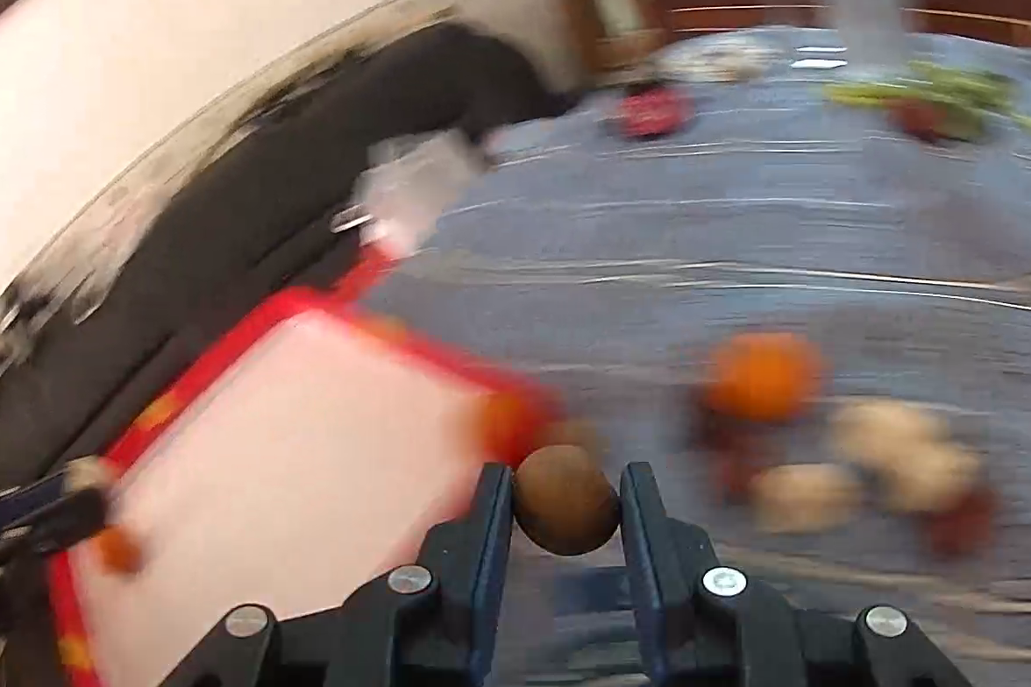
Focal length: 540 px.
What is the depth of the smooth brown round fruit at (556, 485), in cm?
11.7
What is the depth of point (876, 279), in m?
0.221
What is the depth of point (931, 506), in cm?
13.1
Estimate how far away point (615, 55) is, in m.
1.420
